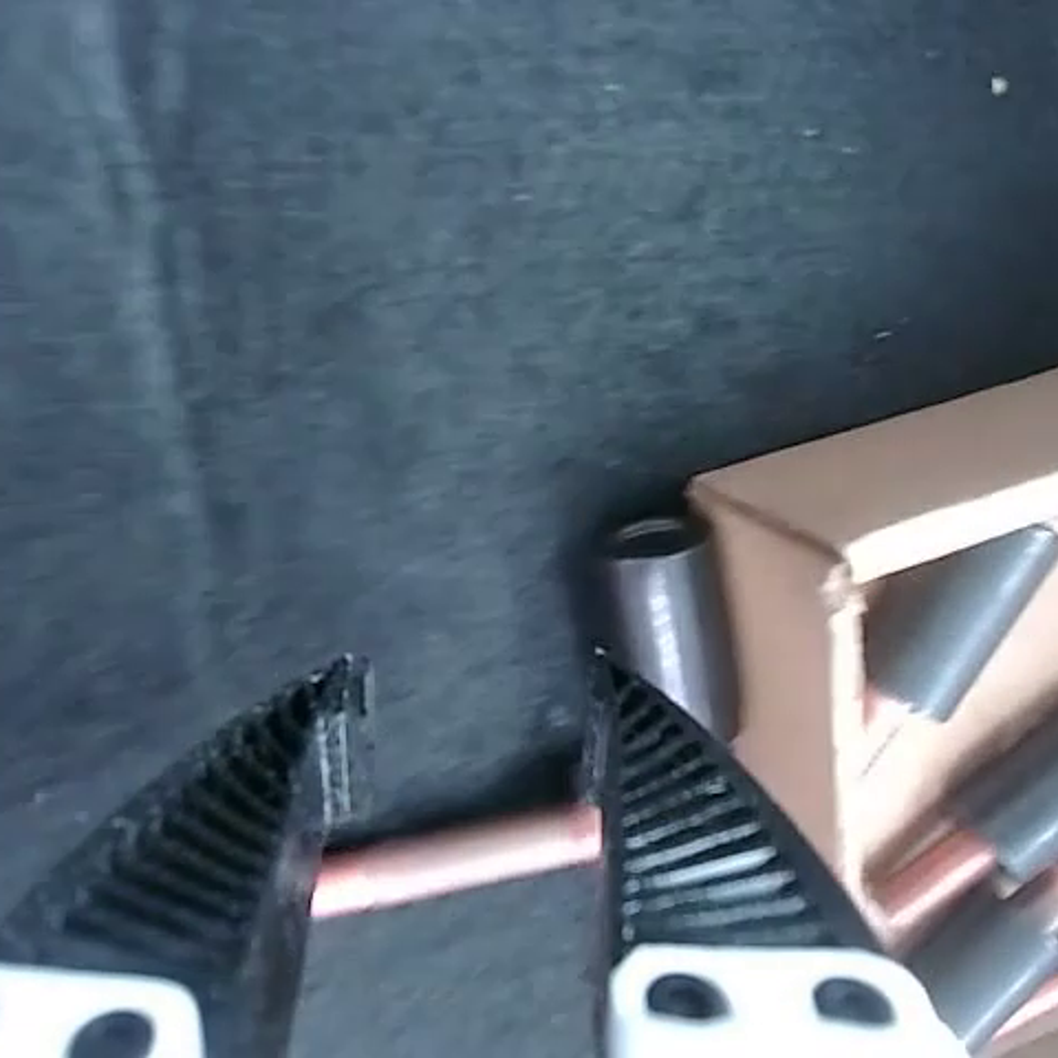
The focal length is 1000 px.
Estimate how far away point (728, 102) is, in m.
0.166
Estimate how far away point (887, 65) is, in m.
0.172
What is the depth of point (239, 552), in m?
0.163
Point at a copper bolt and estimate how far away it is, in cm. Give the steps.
Location: (461, 856)
Endpoints: (449, 830), (461, 888)
Span in pixels = sqrt((461 - 449)^2 + (888 - 830)^2) = 59 px
True span: about 1.0 cm
Distance from the camera = focal length * true span / span in pixels = 1000 * 1.0 / 59 = 16.9 cm
